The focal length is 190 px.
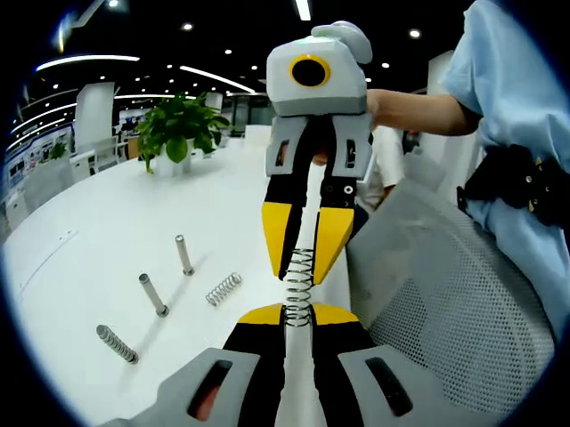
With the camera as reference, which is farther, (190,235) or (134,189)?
(134,189)

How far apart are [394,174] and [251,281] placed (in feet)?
2.430

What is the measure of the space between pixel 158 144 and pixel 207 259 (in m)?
0.485

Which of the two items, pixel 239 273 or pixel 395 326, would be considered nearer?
pixel 395 326

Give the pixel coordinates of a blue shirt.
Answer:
(508, 99)

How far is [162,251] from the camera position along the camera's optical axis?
0.252 metres

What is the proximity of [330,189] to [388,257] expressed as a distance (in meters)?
0.184

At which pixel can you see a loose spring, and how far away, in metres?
(223,288), 0.214 metres

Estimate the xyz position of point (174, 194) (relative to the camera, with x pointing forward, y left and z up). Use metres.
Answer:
(0.442, 0.325, 0.060)

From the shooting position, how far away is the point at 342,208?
4.41 inches

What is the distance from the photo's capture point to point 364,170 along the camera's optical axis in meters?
0.117

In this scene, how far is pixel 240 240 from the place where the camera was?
313 mm

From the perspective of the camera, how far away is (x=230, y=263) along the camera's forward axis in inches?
10.27

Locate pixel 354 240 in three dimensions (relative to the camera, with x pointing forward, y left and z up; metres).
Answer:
(0.329, -0.112, -0.044)

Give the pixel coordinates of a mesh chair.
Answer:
(445, 294)

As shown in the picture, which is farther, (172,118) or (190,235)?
(172,118)

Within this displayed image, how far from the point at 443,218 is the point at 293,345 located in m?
0.235

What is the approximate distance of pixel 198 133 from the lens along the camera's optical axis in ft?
1.721

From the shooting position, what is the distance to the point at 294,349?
15.9cm

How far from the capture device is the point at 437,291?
154 millimetres
